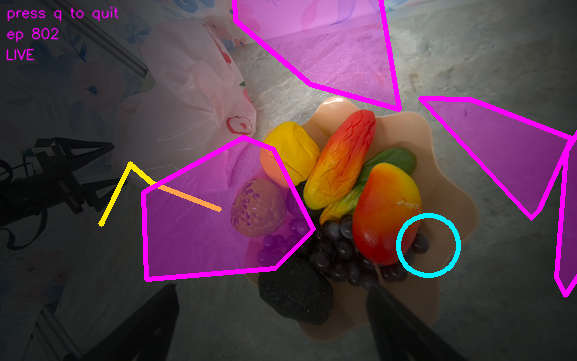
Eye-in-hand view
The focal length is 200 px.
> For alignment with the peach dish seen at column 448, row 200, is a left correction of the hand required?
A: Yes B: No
B
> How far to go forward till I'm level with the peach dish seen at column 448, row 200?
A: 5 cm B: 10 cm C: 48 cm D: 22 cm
B
